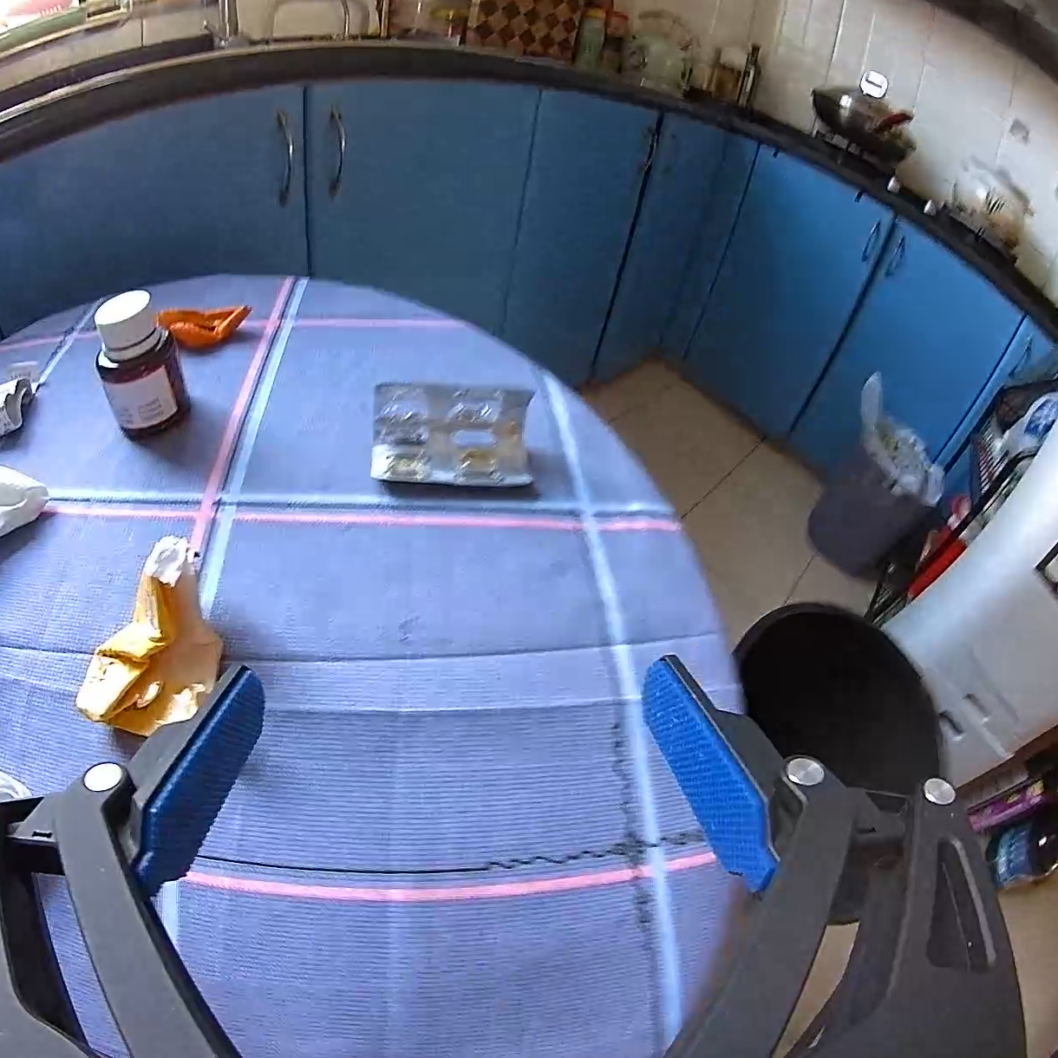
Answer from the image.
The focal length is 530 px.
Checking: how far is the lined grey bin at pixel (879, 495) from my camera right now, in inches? 34.0 inches
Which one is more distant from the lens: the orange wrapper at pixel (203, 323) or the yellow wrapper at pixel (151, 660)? the orange wrapper
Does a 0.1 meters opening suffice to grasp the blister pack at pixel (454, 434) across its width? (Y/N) Y
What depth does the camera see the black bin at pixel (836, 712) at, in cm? 33.9 centimeters
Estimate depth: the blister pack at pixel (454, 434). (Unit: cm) 24.4 centimeters
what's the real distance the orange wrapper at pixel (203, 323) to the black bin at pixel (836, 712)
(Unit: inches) 22.1 inches
